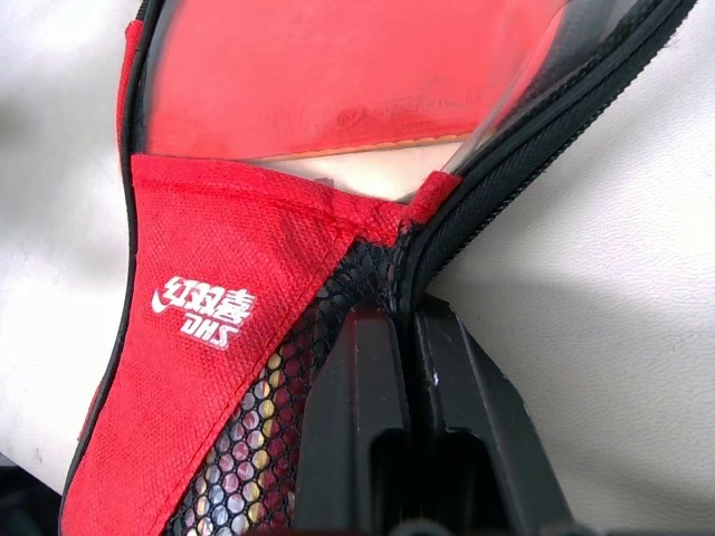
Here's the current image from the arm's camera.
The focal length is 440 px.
Estimate the distance between the camera and point (95, 258). Use cm.
About 18.0 cm.
Estimate the distance between the camera and point (161, 137). Use cm.
About 16.4 cm.
depth of point (551, 229)
Use cm.
9.5 cm from the camera.
Which object has the greater depth, point (645, 337) or point (200, 355)?
Point (200, 355), by depth.
For this image, determine the depth of point (276, 200). Use cm.
Close to 11.1 cm.
Tell me how far into the scene point (566, 273) sits, measured from the camera. Use cm.
Around 9.2 cm.
